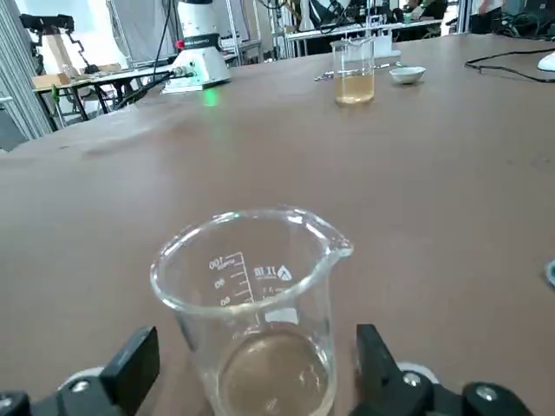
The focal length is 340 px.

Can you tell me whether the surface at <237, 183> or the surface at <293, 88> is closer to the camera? The surface at <237, 183>.
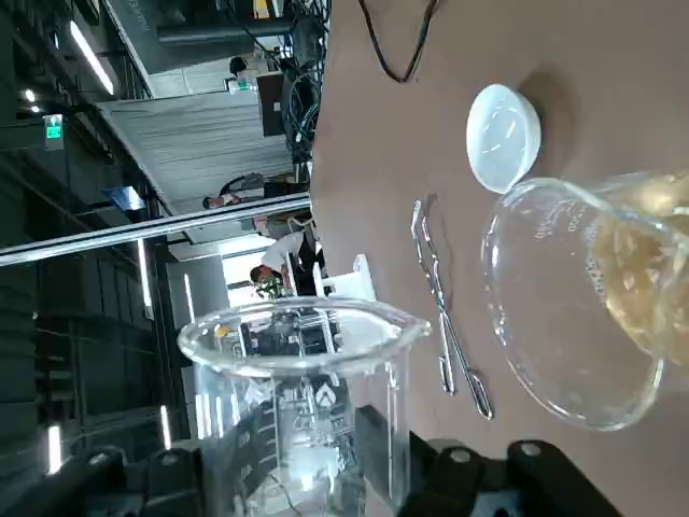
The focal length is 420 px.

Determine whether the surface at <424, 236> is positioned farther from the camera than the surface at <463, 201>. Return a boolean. True
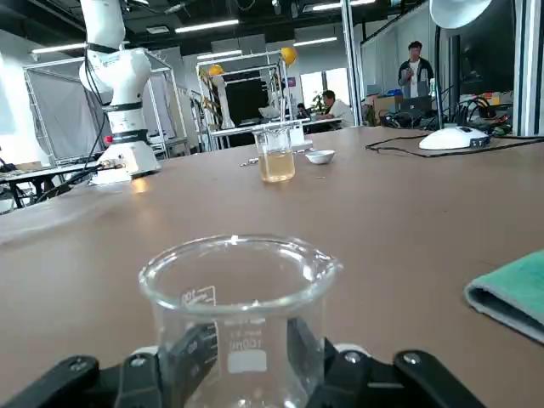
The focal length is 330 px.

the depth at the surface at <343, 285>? 0.235 m.
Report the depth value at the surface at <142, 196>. 0.719 m.
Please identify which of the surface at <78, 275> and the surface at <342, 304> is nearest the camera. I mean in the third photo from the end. The surface at <342, 304>.
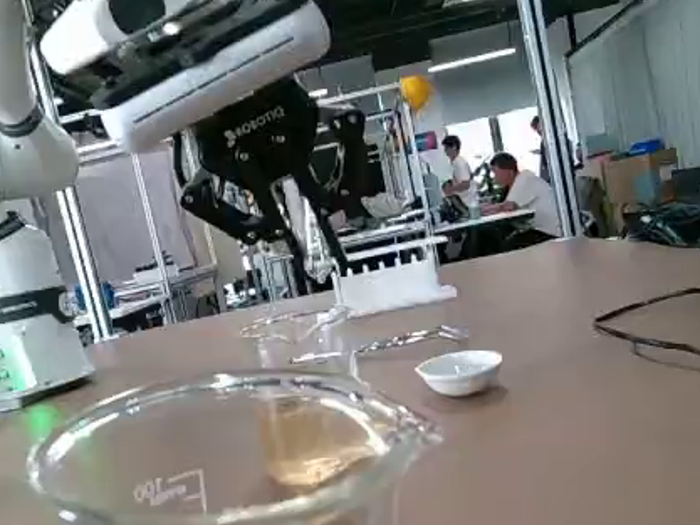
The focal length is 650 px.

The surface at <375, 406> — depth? 0.118 m.
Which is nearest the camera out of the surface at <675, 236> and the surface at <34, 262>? The surface at <34, 262>.
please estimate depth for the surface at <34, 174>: 0.882 m.
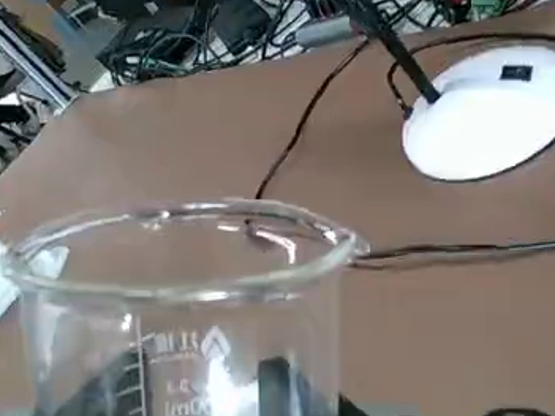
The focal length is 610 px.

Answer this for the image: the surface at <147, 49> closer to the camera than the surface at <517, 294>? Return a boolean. False
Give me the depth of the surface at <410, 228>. 0.461 m.
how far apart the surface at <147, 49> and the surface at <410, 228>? 0.760 m.
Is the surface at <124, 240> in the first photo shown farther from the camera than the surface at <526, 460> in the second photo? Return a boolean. True
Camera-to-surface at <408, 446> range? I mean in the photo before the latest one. 0.106 m.
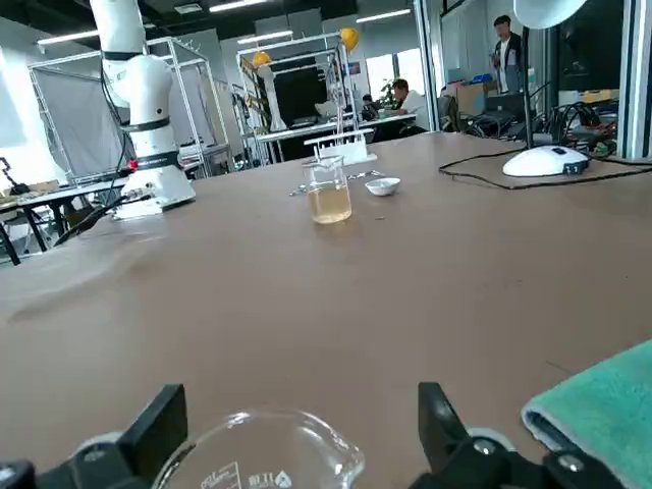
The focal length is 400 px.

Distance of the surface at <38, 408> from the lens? 0.305 m.
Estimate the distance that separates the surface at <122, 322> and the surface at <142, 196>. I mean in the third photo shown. 0.530 m.
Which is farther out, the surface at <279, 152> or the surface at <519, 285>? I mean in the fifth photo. The surface at <279, 152>.
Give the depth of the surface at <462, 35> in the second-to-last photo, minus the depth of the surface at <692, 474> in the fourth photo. 0.266 m.
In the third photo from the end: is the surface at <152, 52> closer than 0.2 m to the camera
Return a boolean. False
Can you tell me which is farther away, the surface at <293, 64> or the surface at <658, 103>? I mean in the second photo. The surface at <293, 64>.
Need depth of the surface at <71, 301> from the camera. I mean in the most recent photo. 0.529 m.
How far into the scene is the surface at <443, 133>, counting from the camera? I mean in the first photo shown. 0.391 m.
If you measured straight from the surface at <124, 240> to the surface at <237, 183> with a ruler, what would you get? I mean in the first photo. 0.124 m.
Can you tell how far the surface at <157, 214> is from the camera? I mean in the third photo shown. 0.535 m.
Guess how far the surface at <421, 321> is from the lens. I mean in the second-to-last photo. 0.403 m.
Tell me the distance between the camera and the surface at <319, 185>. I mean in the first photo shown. 0.317 m.
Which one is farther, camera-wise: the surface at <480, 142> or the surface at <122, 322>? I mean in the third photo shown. The surface at <480, 142>.
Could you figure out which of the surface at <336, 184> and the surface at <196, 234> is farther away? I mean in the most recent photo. The surface at <196, 234>.
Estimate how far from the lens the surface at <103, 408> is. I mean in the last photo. 0.290 m.
